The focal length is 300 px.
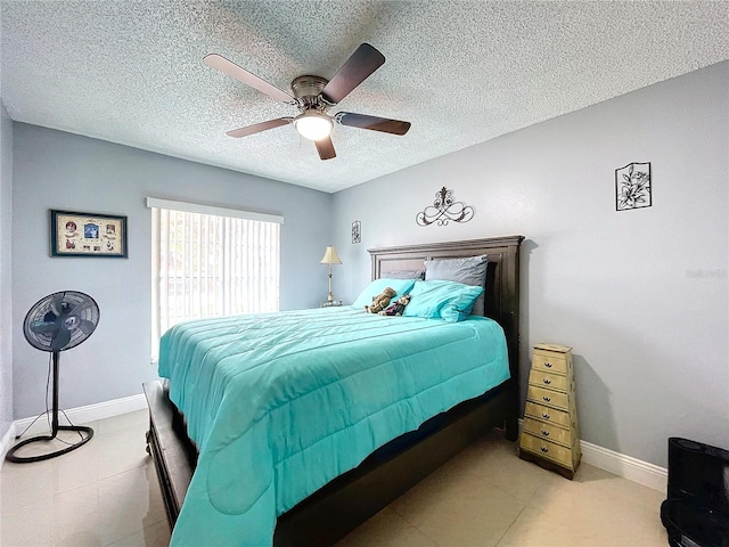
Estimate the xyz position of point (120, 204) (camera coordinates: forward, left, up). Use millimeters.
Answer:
(2875, 2309, 651)

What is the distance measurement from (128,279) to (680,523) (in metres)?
4.21

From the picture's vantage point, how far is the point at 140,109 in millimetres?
2244

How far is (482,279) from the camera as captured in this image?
8.14ft

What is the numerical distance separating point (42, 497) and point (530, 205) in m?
3.77

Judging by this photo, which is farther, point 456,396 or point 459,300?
point 459,300

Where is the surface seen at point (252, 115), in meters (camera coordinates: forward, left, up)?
(2.32, 0.86, 1.21)

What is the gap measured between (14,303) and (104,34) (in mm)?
2260

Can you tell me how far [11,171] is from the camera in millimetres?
2395

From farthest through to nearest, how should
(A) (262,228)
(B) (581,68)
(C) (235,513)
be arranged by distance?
(A) (262,228) > (B) (581,68) > (C) (235,513)

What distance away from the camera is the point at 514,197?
2.60m

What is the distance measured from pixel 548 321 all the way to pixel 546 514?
4.12ft

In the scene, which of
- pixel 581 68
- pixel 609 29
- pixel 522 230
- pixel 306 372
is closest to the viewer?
pixel 306 372

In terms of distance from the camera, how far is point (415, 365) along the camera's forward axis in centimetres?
156

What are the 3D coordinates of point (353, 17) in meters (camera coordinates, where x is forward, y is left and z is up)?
(1.43, 0.05, 1.20)

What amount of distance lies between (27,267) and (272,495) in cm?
295

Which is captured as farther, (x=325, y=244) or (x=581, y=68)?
(x=325, y=244)

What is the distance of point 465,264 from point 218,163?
284 centimetres

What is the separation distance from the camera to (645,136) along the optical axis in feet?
6.42

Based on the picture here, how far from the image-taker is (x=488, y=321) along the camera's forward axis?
2260 mm

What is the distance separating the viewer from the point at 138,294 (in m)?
2.98

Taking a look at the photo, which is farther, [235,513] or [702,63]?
[702,63]

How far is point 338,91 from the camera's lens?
1.63m
